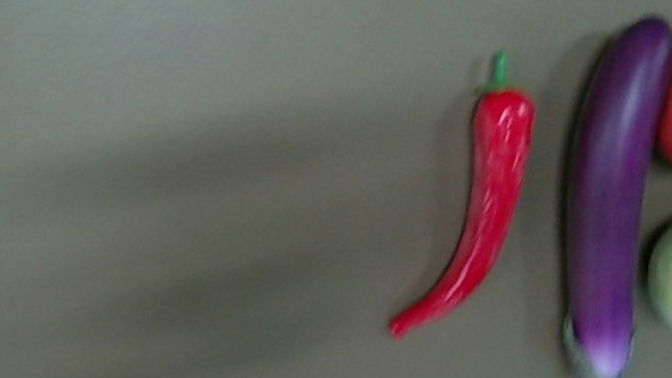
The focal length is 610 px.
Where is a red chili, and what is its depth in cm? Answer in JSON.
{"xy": [502, 118], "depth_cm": 32.7}
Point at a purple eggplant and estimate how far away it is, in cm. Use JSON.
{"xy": [625, 98], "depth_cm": 31.4}
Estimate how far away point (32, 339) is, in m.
0.36
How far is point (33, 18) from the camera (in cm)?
30.5
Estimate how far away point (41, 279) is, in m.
0.35
